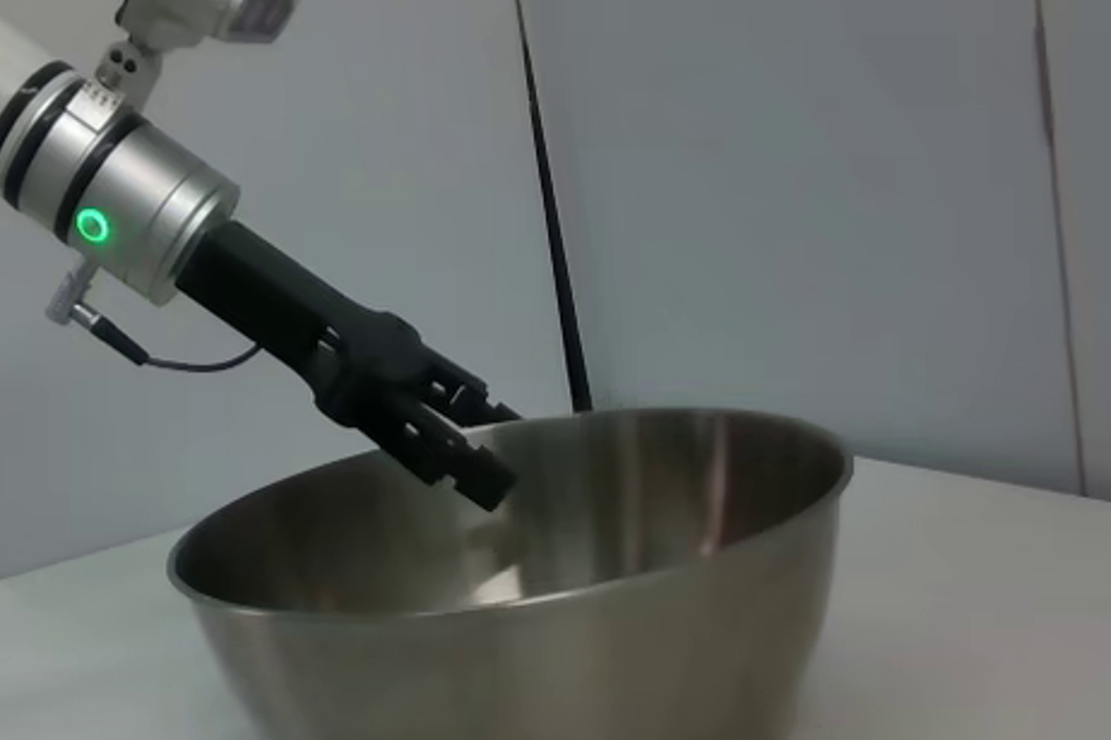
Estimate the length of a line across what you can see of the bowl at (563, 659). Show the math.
Real size ≈ 18.1 cm
Edge pixels: (220, 659), (825, 594)
Size in the image = √((825 - 220)² + (659 - 594)²) = 608 px
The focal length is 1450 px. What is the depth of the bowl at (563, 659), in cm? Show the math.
Depth = focal length · real size / size in the image = 1450 · 18.1 / 608 = 43.2 cm
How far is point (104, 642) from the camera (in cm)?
71.3
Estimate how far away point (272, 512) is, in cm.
57.1
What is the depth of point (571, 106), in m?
0.937
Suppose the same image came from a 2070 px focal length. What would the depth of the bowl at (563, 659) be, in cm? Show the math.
Depth = focal length · real size / size in the image = 2070 · 18.1 / 608 = 61.6 cm
